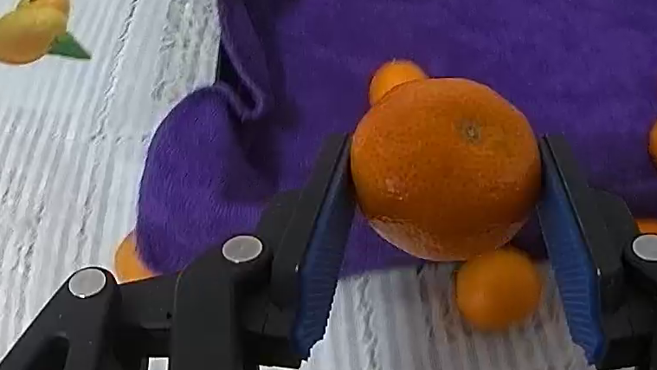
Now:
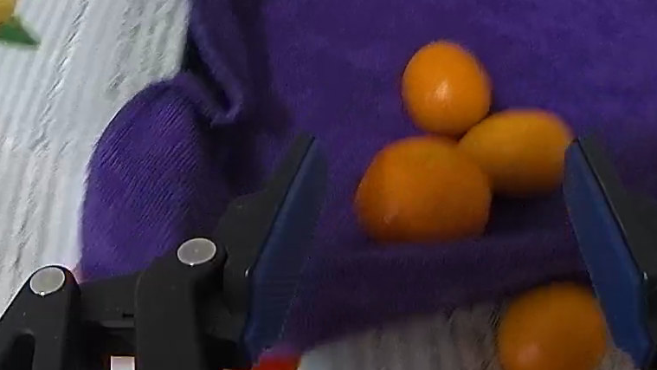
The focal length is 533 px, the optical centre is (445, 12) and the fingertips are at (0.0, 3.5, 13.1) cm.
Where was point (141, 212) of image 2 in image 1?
[190, 185]
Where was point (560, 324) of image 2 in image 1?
[503, 276]
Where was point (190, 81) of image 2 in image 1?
[224, 86]
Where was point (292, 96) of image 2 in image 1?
[302, 97]
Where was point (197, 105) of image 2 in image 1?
[230, 105]
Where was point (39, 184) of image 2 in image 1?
[98, 168]
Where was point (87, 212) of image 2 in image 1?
[146, 187]
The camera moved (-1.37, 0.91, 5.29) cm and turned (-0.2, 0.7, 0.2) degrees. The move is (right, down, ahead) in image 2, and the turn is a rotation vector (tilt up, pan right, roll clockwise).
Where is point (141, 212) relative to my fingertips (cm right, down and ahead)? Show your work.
Same point in image 1: (190, 185)
Lens distortion: too large to triangulate
Depth by eye ≈ 11.8 cm
Right of the camera ≈ -8.1 cm
Down from the camera ≈ 5.3 cm
Offset = (right, down, depth) - fingertips = (-8.1, 5.3, 11.8) - (0.0, 3.5, 13.1) = (-8.1, 1.8, -1.3) cm
Is that point where the fingertips would close? no
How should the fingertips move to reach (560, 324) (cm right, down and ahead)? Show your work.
Same point in image 1: (503, 276)
Lens distortion: too large to triangulate
Depth by eye ≈ 13.2 cm
Right of the camera ≈ 3.3 cm
Down from the camera ≈ 9.0 cm
Offset = (right, down, depth) - fingertips = (3.3, 9.0, 13.2) - (0.0, 3.5, 13.1) = (3.3, 5.5, 0.1) cm
Is that point where the fingertips would close? no
